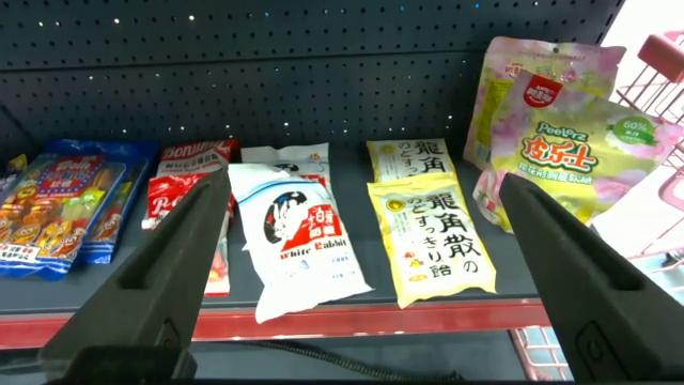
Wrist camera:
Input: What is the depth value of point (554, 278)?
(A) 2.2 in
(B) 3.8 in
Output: B
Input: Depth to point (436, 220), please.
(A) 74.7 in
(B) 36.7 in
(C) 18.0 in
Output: C
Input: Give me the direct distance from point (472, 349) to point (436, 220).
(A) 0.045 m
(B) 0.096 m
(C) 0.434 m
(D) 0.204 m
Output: C
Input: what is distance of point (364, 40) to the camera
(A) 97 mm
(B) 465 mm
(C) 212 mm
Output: B
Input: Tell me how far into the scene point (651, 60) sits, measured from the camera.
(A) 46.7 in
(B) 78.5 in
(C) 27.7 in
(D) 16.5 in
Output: D
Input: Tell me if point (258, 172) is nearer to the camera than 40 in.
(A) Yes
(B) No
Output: A
